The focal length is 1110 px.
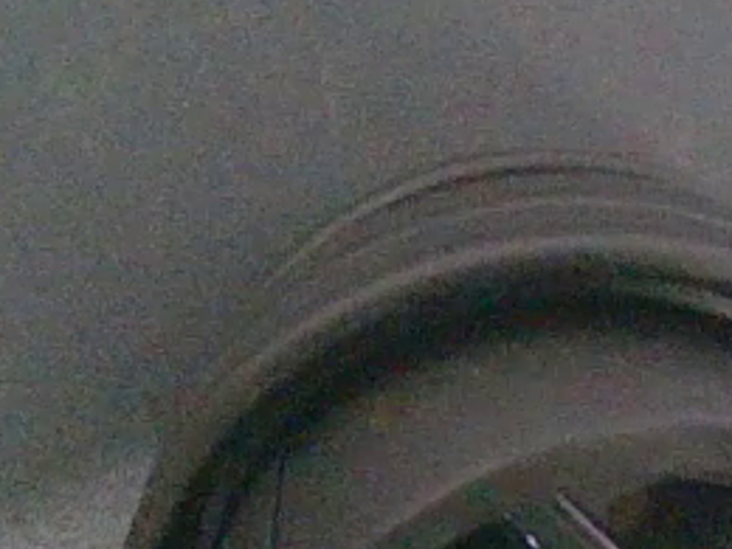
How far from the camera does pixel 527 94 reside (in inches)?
6.19

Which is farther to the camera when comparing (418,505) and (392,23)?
(392,23)

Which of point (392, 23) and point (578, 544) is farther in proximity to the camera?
point (392, 23)

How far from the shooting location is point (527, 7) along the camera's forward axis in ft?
0.521

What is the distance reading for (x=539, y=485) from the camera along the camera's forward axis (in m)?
0.083

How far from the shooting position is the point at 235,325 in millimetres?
148

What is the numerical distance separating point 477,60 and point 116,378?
0.212 feet

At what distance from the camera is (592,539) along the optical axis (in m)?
0.086

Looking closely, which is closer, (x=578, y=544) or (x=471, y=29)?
(x=578, y=544)

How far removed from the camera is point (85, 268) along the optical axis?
14.6cm

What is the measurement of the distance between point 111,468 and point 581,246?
7.6 cm

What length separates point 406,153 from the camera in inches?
6.05

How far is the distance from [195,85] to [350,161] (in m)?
0.022

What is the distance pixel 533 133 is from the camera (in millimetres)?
157

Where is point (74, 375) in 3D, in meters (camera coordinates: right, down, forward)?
(-0.036, 0.013, 0.144)

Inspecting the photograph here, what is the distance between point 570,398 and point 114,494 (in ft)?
0.251

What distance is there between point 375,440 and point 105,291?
6.6 cm

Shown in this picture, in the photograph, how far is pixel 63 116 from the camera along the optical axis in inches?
5.80

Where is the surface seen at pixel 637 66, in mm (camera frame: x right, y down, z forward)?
(40, -30, 161)

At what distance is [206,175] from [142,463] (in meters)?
0.038

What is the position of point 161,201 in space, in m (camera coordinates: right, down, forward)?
(-0.025, -0.009, 0.148)
